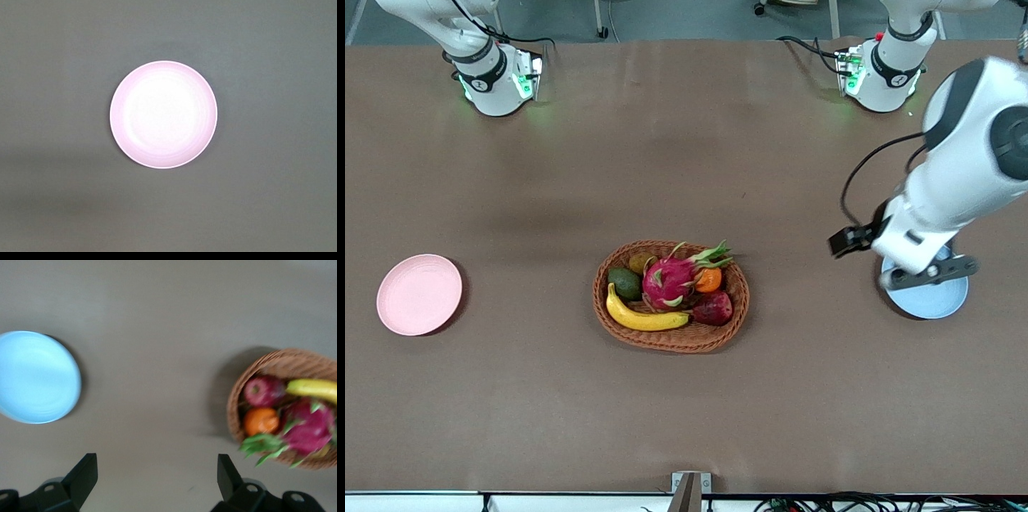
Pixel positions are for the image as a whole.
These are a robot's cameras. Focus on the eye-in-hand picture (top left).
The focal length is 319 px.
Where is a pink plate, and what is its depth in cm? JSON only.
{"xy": [162, 114], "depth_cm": 60.1}
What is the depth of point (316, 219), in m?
0.641
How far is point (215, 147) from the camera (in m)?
0.617
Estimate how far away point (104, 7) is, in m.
0.574
